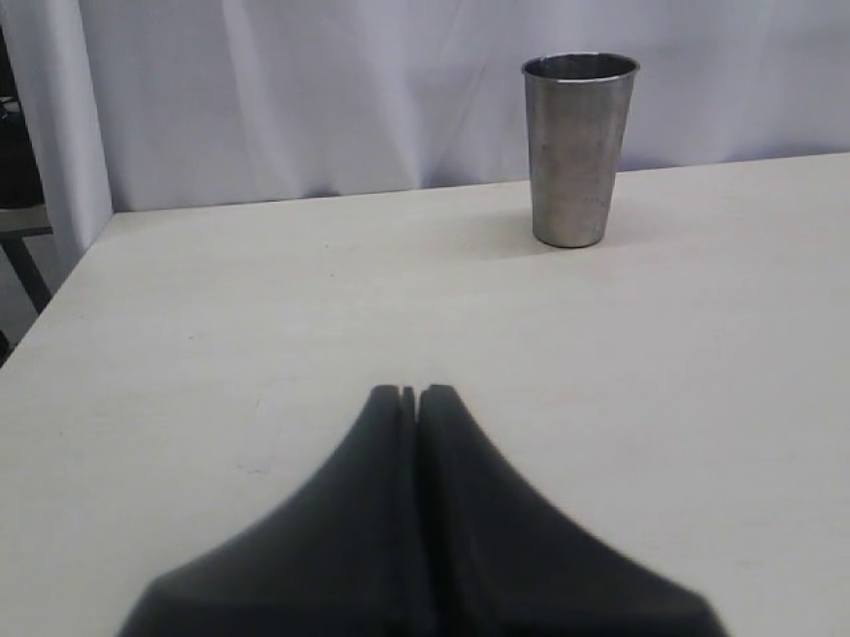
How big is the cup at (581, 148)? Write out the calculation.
Real size: about 16.2 cm
Edge pixels: (581, 53), (581, 247)
Size in the image = 247 - 53 = 194 px
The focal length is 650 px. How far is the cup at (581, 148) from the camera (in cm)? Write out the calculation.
Distance = focal length * real size / size in the image = 650 * 16.2 / 194 = 54.3 cm
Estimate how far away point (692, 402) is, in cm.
38.4
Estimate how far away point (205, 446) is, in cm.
37.9
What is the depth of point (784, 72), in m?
0.662
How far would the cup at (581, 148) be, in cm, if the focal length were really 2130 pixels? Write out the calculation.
Distance = focal length * real size / size in the image = 2130 * 16.2 / 194 = 177.9 cm
